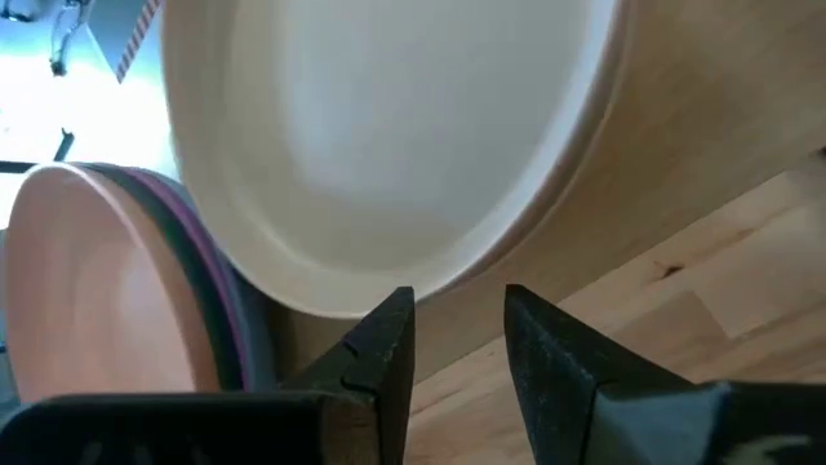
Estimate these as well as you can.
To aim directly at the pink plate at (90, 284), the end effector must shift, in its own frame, down.
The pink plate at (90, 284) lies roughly 240 mm from the fingertips.
